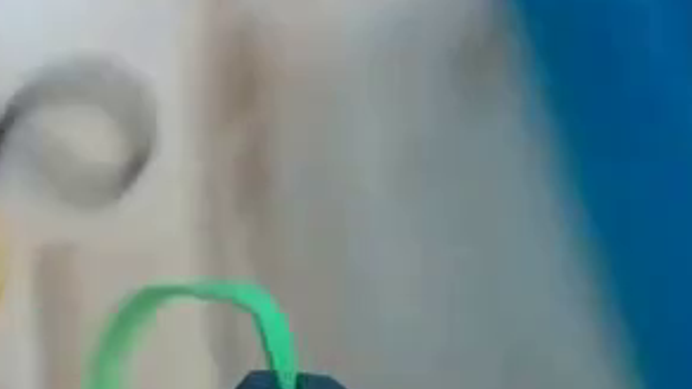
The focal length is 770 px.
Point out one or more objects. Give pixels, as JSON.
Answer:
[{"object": "green rubber band", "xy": [162, 371]}]

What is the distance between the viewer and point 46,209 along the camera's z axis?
0.629 feet

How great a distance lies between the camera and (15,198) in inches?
7.52

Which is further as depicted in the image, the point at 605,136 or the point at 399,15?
the point at 399,15

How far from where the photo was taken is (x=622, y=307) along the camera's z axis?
0.669ft

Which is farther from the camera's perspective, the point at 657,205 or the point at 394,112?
the point at 394,112

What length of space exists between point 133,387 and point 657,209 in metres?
0.13

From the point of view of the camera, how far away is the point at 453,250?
21.1 cm

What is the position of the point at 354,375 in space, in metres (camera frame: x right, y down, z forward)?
(0.002, 0.045, 0.192)

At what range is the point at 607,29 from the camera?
0.19 metres

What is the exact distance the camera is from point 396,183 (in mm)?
215

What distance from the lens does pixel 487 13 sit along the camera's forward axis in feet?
0.80

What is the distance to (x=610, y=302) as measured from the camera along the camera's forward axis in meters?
0.21

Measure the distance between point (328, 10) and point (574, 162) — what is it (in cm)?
8.1

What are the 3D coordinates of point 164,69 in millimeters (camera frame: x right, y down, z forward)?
(-51, -34, 214)

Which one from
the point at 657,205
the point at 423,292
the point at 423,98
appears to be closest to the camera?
the point at 657,205

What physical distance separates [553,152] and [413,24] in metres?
0.05

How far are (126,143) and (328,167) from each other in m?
0.05
